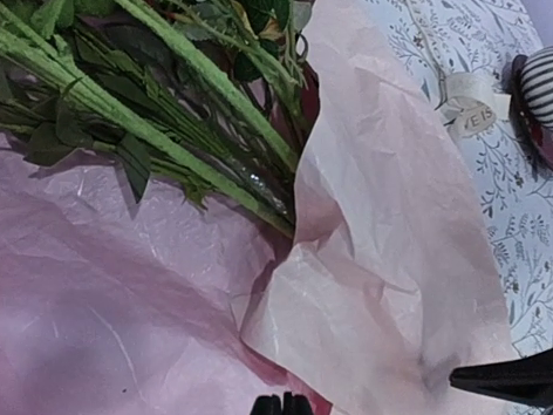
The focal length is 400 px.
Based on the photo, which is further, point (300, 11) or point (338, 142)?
point (300, 11)

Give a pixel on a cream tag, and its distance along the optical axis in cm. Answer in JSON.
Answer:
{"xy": [475, 113], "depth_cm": 30.7}

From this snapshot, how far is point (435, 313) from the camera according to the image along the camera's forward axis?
228 mm

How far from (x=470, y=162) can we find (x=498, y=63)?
0.18 meters

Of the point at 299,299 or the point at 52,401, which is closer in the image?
the point at 52,401

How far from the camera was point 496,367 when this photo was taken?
15.7 centimetres

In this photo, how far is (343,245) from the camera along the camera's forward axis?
0.559ft

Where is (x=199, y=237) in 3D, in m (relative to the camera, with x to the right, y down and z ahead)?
(-0.039, 0.015, 0.202)

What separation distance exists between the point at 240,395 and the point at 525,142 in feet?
1.33

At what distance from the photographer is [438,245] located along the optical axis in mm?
246

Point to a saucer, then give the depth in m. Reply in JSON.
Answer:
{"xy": [543, 149], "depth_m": 0.399}

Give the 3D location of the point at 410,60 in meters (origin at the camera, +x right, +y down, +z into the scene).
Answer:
(0.117, -0.129, 0.320)

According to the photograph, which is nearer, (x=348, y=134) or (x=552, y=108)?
(x=348, y=134)

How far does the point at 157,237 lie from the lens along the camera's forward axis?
192mm

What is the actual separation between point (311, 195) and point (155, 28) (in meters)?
0.10

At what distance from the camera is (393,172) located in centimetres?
23.3

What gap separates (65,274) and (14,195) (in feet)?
0.15

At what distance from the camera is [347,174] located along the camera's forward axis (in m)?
0.18

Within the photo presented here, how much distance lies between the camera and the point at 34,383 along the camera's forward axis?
0.14 m
